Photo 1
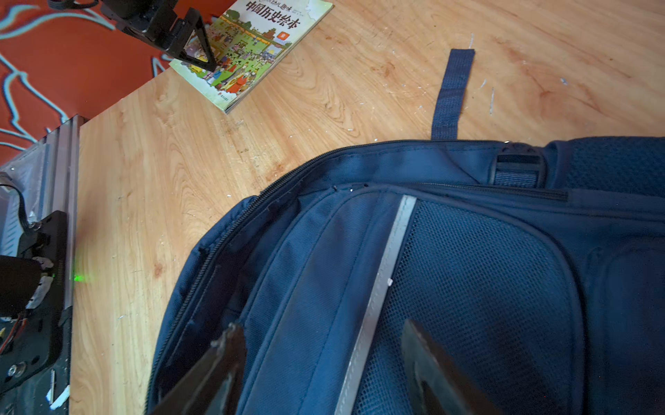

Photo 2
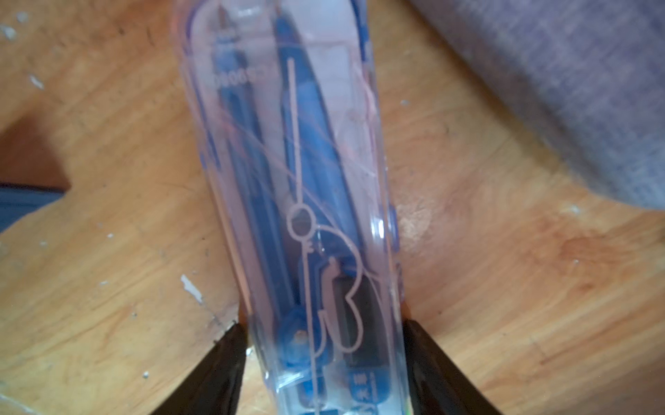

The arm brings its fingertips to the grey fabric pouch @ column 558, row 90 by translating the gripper 53mm to the right, 85mm up and 5mm back.
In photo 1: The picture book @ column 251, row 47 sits 380mm from the camera.
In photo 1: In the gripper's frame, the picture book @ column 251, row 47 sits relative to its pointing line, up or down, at 126mm up.
